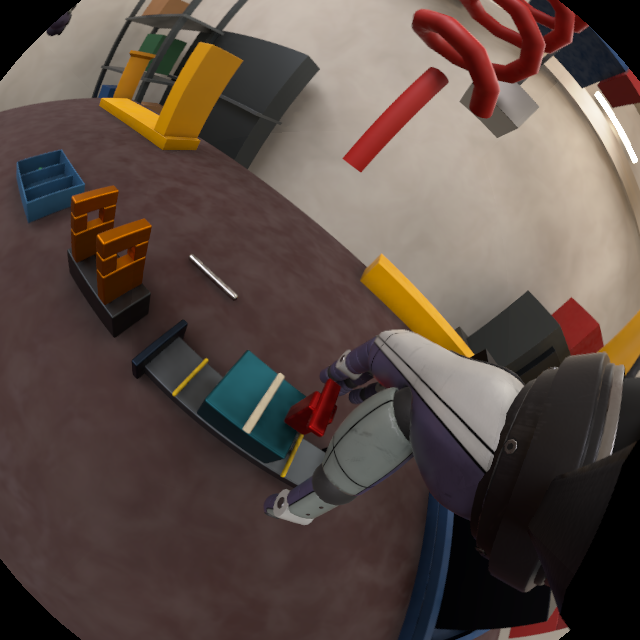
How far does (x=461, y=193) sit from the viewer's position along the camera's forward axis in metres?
1.376

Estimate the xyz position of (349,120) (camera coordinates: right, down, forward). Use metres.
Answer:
(0.219, -1.480, 1.345)

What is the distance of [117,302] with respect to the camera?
0.162 metres

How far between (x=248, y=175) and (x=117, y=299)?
60.6cm

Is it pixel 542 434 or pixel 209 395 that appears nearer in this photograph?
pixel 542 434

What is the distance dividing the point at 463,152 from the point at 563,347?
1.467m

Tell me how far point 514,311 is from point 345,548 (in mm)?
1784

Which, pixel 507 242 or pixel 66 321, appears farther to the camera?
pixel 507 242

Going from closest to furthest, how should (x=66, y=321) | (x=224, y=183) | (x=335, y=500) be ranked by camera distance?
(x=335, y=500), (x=66, y=321), (x=224, y=183)

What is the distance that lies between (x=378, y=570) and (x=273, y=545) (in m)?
0.146

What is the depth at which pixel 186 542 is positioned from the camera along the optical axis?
0.110 meters

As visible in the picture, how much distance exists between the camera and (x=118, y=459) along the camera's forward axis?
120 mm

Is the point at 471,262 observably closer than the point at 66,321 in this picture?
No

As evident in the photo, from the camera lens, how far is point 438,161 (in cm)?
131.6

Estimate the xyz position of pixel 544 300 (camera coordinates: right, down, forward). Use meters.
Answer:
(1.992, -0.173, 1.470)

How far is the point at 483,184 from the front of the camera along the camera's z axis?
1.274 meters

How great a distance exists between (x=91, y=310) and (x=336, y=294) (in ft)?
1.349

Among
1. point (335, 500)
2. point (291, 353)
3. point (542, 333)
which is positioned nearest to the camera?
point (335, 500)

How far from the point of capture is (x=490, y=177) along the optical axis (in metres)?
1.224

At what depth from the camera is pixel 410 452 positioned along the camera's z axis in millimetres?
70

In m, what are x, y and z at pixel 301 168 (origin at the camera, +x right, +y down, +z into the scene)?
(-0.147, -1.207, 1.652)

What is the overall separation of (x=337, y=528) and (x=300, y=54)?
2010mm

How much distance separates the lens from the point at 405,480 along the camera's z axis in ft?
0.934
